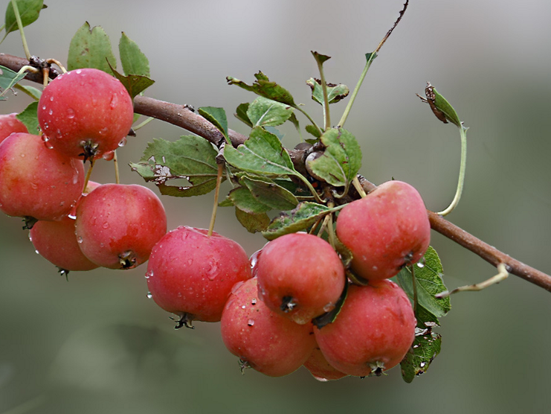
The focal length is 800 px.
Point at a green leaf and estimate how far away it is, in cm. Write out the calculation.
Pixel: (179, 166)
Opposite edges: (131, 163), (216, 169)
Size in the image = sqrt((216 - 131)^2 + (169 - 163)^2) = 85 px
Real size ≈ 3.3 cm
Distance from the camera = focal length * real size / size in the image = 800 * 3.3 / 85 = 31.1 cm
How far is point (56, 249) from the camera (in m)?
0.301
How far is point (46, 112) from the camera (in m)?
0.261
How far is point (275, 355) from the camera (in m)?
0.254
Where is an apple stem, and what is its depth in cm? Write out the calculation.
Pixel: (460, 173)
Opposite edges: (449, 213), (467, 128)
Size in the image = sqrt((467 - 449)^2 + (213 - 128)^2) = 87 px
Real size ≈ 3.1 cm
Distance from the camera = focal length * real size / size in the image = 800 * 3.1 / 87 = 28.5 cm
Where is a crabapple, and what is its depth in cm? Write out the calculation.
Pixel: (195, 273)
Opposite edges: (150, 293), (245, 252)
Size in the image = sqrt((245 - 150)^2 + (293 - 252)^2) = 103 px
Real size ≈ 3.6 cm
Distance from the camera = focal length * real size / size in the image = 800 * 3.6 / 103 = 28.0 cm
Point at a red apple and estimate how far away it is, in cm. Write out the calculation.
Pixel: (385, 230)
Opposite edges: (355, 272), (415, 189)
Size in the image = sqrt((415 - 355)^2 + (272 - 189)^2) = 102 px
Real size ≈ 3.1 cm
Distance from the camera = focal length * real size / size in the image = 800 * 3.1 / 102 = 24.3 cm
